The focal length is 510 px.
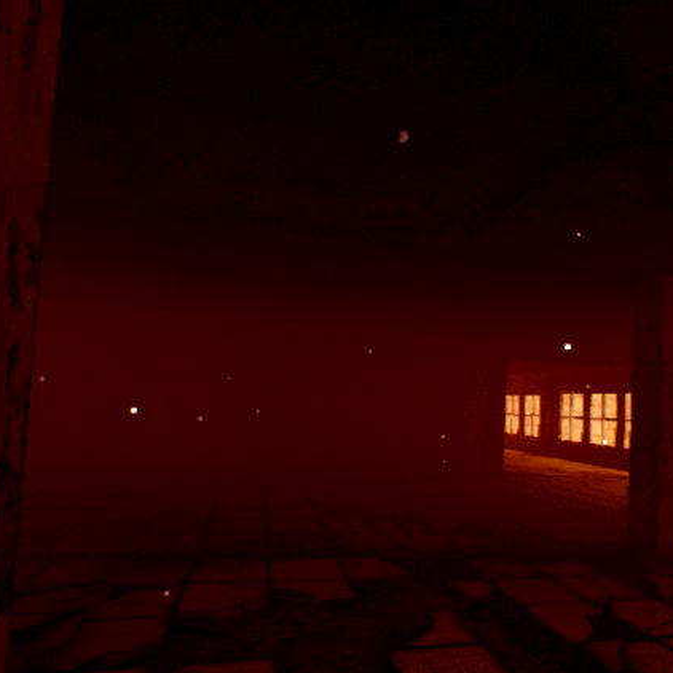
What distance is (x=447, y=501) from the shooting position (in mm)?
6582

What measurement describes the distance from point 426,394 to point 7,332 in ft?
27.3

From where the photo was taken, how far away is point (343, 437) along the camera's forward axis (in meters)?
9.10

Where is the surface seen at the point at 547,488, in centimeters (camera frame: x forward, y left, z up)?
(806, -356, -257)

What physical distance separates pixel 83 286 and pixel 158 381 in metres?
2.04

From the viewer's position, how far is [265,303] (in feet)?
25.3

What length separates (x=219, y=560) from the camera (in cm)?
397

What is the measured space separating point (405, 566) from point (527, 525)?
1.84 meters

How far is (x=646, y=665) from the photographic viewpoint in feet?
7.96

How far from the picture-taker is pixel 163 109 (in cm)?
297

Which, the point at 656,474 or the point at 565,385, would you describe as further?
the point at 565,385

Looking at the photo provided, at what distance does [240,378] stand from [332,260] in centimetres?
437

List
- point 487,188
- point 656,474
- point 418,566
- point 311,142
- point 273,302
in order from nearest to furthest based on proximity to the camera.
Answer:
point 311,142 → point 487,188 → point 418,566 → point 656,474 → point 273,302

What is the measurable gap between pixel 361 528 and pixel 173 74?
4043mm

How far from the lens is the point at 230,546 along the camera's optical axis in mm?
4212

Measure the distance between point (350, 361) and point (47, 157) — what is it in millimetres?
7568

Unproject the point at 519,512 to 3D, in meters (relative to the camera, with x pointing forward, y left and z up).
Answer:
(5.97, -2.28, -2.20)

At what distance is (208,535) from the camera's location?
455cm

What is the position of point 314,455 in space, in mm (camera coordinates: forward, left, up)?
(8994, 354, -2141)

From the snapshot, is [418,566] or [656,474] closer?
[418,566]

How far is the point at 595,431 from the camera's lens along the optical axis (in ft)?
139

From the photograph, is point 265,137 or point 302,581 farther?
point 302,581

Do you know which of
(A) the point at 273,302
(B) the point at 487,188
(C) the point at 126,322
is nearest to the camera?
(B) the point at 487,188
